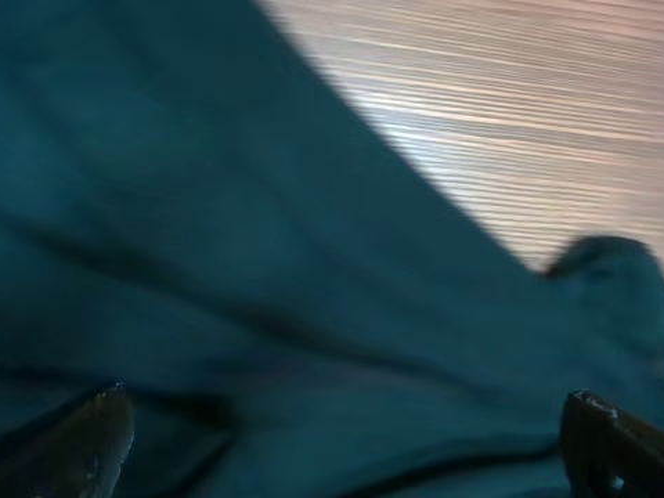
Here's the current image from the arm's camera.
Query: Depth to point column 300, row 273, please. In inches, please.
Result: 10.7 in, roughly.
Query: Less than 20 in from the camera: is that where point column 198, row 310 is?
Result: yep
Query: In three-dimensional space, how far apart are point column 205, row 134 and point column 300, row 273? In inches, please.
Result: 3.8 in or so.
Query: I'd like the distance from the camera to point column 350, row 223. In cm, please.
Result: Its depth is about 28.0 cm.
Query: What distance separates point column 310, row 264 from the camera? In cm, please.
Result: Its depth is about 27.3 cm.
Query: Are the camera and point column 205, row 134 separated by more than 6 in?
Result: yep
